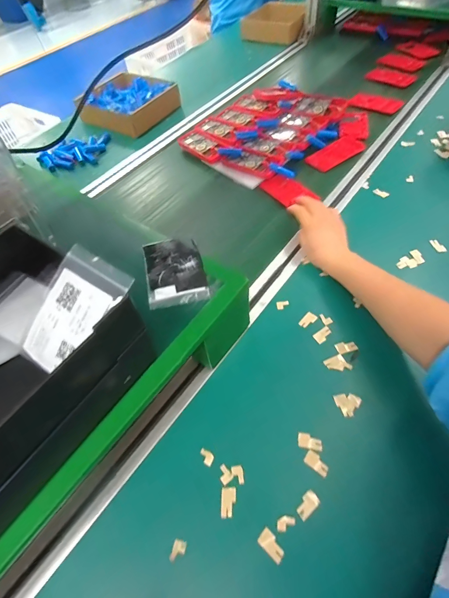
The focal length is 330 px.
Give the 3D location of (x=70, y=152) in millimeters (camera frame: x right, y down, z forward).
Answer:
(-358, -341, 768)

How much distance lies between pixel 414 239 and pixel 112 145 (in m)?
0.70

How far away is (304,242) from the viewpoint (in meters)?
0.55

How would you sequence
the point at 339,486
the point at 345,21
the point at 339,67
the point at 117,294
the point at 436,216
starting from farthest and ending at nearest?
1. the point at 345,21
2. the point at 339,67
3. the point at 436,216
4. the point at 339,486
5. the point at 117,294

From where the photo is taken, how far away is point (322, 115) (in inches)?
29.87

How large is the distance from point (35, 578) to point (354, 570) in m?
0.34

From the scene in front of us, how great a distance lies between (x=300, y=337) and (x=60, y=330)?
33.1 centimetres

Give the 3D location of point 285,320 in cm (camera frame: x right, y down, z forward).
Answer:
(9.2, 3.2, 49.6)

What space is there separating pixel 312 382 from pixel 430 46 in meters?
1.07

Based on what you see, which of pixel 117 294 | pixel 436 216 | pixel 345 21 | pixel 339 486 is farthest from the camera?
pixel 345 21

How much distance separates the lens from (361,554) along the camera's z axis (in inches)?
15.21

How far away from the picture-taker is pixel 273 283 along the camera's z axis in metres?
0.53

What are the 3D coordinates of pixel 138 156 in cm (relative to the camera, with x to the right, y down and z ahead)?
(-19.7, -32.6, 75.6)

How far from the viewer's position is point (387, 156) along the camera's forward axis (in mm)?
688

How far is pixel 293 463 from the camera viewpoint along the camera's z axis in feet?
1.45

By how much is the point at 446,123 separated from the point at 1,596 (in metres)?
1.07

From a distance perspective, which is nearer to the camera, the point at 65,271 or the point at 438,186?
the point at 65,271

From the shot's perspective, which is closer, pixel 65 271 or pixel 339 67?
pixel 65 271

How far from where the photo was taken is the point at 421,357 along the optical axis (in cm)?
37.4

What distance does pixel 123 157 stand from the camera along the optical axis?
791 mm

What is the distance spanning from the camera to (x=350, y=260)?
1.585ft

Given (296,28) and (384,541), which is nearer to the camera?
(384,541)

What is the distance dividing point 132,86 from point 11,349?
2.839ft
